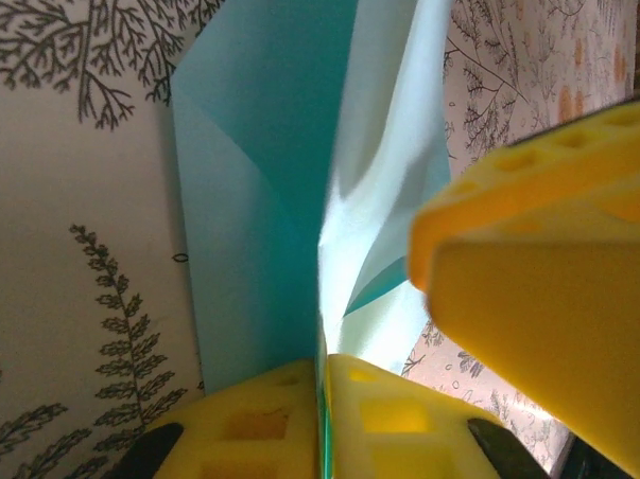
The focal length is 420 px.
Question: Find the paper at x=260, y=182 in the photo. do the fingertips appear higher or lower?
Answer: Lower.

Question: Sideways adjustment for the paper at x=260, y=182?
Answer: Left by 13 millimetres.

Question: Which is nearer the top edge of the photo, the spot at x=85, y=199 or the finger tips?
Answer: The spot at x=85, y=199.

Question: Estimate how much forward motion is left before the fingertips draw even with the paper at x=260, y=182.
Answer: Approximately 12 millimetres.

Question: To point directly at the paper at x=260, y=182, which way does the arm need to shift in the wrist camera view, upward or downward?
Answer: Up.

